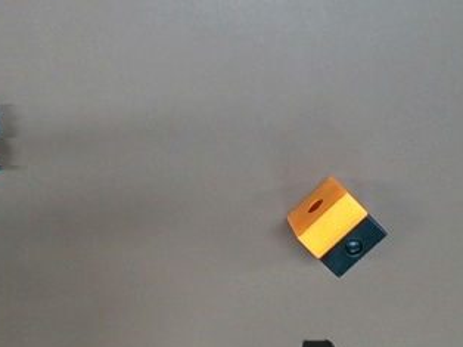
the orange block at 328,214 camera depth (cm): 59.7
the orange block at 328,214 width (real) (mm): 71
